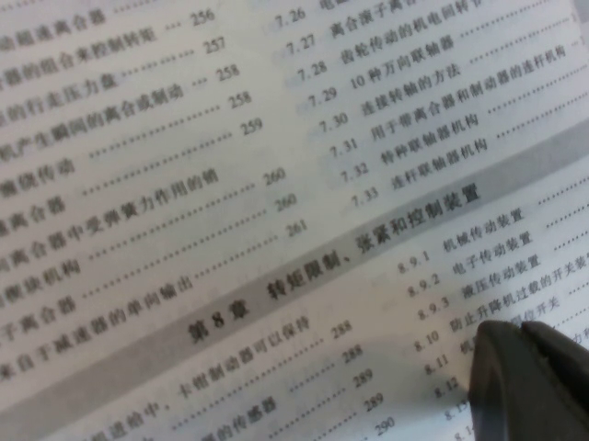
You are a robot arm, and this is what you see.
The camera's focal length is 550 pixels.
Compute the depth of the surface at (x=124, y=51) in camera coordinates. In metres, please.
about 0.110 metres

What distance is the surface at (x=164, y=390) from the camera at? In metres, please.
about 0.110 metres

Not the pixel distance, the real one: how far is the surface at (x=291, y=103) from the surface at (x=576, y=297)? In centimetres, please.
about 8.8 centimetres

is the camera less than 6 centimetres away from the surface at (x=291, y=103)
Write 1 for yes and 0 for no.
0

